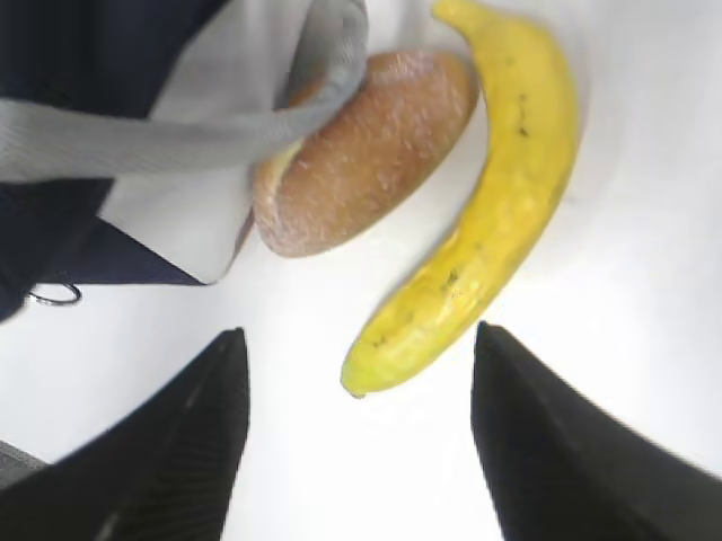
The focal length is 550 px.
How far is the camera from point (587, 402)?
0.287ft

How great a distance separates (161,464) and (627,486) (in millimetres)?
57

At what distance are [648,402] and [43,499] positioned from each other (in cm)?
26.6

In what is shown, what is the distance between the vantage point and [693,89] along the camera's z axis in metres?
0.249

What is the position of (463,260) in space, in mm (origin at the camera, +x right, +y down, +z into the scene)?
(43, 5, 238)

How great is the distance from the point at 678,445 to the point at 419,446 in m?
0.125

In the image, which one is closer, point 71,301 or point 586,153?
point 586,153

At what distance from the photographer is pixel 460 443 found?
29.5 centimetres

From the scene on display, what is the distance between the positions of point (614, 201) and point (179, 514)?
0.244 m

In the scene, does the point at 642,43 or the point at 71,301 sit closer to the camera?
the point at 642,43

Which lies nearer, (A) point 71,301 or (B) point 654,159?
(B) point 654,159

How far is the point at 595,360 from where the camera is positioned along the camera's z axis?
0.270 m

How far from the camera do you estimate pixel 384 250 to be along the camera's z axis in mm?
306

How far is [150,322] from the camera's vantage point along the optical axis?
0.364 metres

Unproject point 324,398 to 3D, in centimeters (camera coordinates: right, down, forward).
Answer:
(-2.3, 8.7, 32.3)

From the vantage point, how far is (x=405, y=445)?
30.6cm

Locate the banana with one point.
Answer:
[473, 225]

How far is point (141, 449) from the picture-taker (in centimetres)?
7.5
